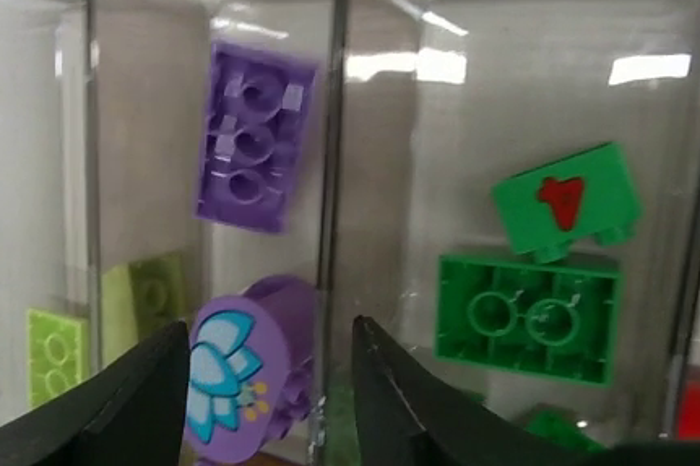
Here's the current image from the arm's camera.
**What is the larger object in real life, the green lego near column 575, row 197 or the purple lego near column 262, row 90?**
purple lego

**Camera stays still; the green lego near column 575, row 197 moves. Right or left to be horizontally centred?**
left

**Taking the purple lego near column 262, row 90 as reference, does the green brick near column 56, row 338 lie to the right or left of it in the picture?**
left

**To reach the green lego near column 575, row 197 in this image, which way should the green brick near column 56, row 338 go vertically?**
up

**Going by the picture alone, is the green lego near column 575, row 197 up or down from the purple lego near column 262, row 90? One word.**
down

